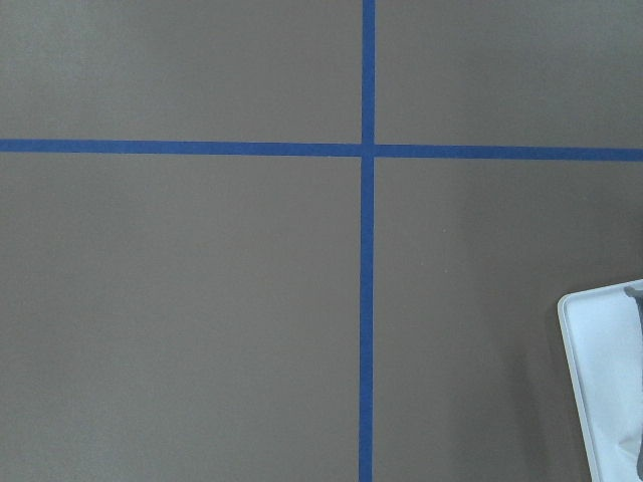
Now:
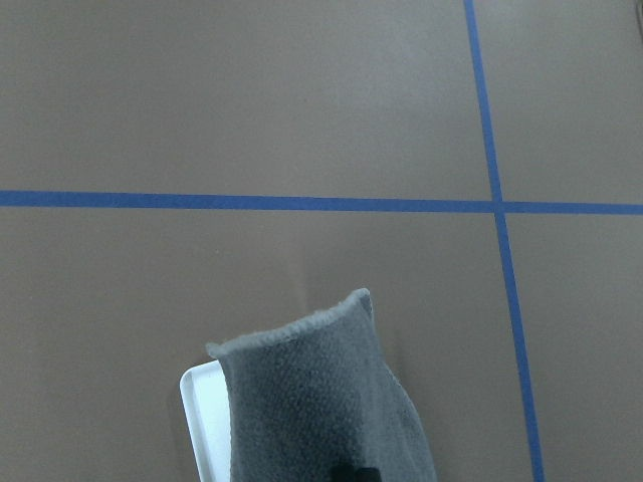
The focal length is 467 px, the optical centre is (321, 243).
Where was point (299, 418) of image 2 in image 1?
out of view
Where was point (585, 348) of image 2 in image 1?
out of view
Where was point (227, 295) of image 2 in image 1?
[594, 238]
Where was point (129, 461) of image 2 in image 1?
[517, 363]
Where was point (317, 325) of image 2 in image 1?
out of view
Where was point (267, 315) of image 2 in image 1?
[628, 258]
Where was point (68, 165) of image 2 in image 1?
[466, 123]
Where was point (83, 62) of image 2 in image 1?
[474, 30]
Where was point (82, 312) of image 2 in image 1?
[481, 246]
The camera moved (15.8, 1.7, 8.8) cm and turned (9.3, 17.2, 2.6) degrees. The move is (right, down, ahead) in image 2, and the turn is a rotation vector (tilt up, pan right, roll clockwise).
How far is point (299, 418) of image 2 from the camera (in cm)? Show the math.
In image 1: out of view, so can't triangulate
Estimated depth ≈ 17.4 cm
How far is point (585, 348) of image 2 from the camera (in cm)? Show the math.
In image 1: out of view, so can't triangulate
Estimated depth ≈ 39.0 cm
